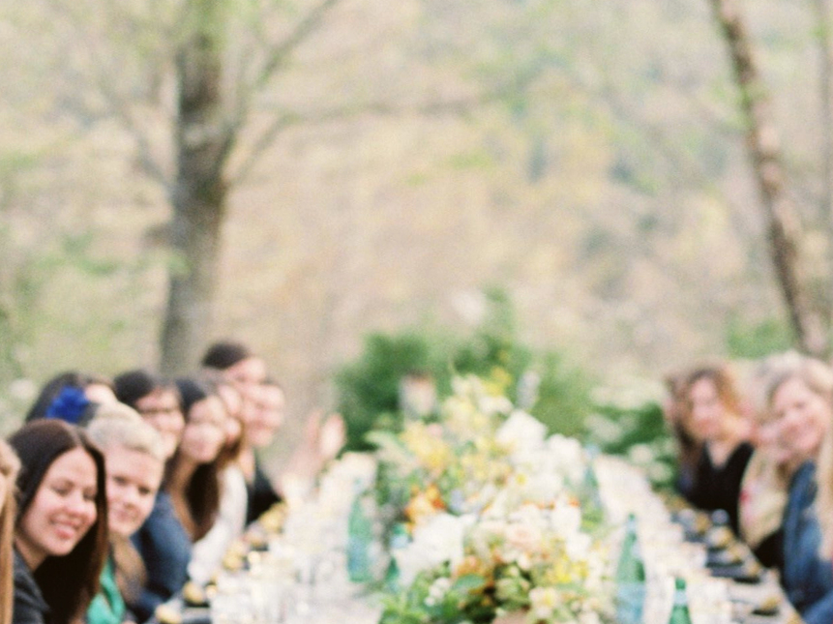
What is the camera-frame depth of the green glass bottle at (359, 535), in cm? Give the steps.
Opposite edges: (367, 488), (359, 583)
Real span across the view ~ 31.1 cm
Span in the image = sqrt((367 - 359)**2 + (583 - 488)**2) = 95 px
Focal length ~ 1950 px
Depth = focal length * real span / span in the image = 1950 * 31.1 / 95 = 638.4 cm
